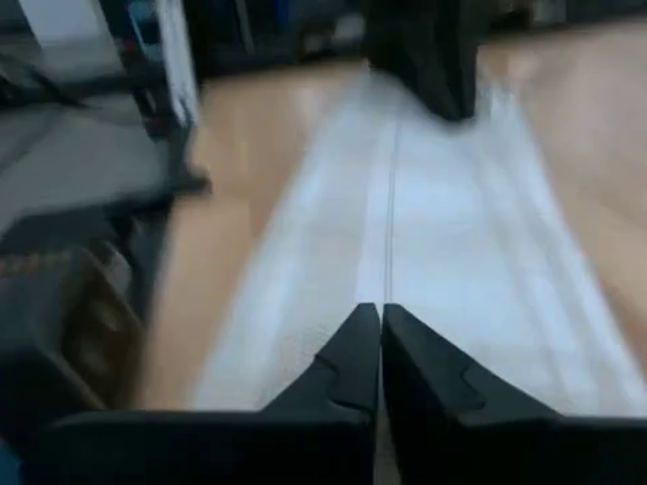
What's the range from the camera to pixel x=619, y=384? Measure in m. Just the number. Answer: 0.129
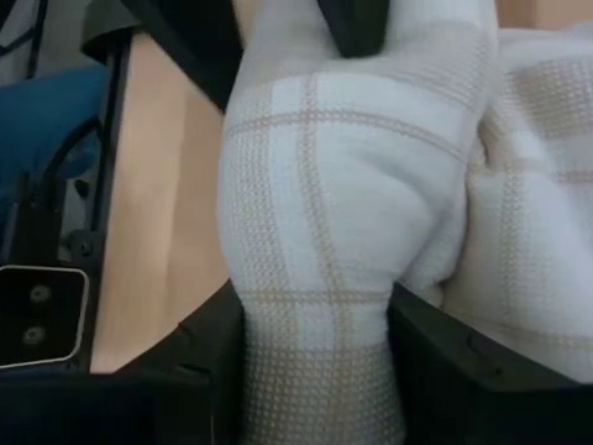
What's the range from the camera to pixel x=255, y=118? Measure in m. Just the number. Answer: 0.088
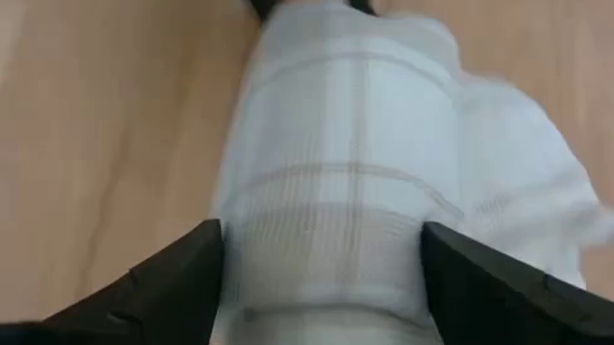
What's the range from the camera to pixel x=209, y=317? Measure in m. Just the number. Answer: 0.091
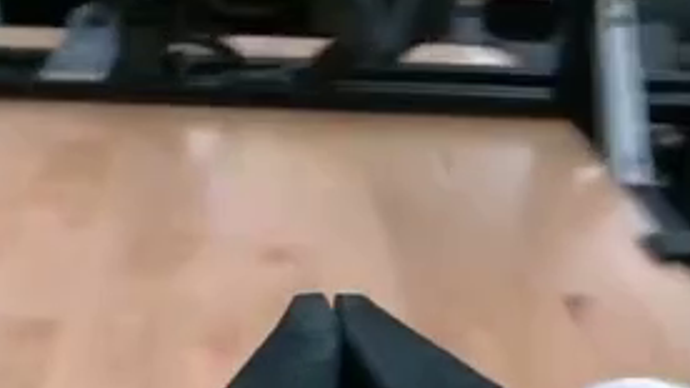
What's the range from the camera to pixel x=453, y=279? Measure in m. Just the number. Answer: 0.509
